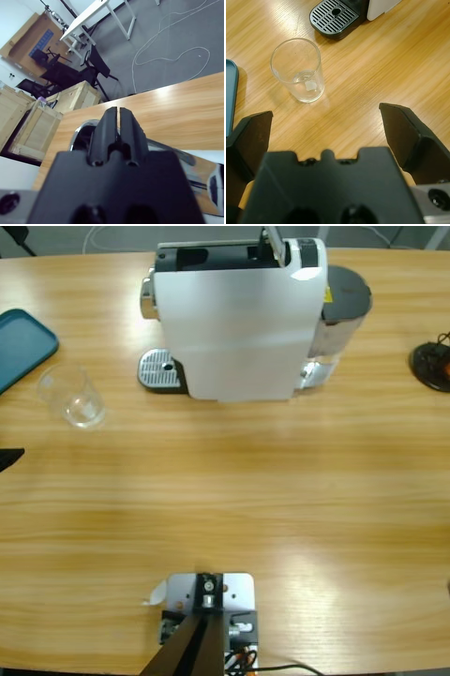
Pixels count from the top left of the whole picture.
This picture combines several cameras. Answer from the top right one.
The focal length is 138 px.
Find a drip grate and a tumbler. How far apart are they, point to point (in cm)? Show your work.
Drip grate: pixel (334, 16), depth ≈ 27.0 cm
Tumbler: pixel (298, 70), depth ≈ 26.5 cm
Offset in the image plane ≈ 12.8 cm
Depth offset = 27.0 − 26.5 = 0.5 cm
Straight-line distance = √(offset in the image plane² + depth offset²) = √(12.8² + 0.5²) = 12.8 cm
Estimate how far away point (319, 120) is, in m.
0.257
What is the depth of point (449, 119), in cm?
23.3
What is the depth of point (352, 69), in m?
0.271
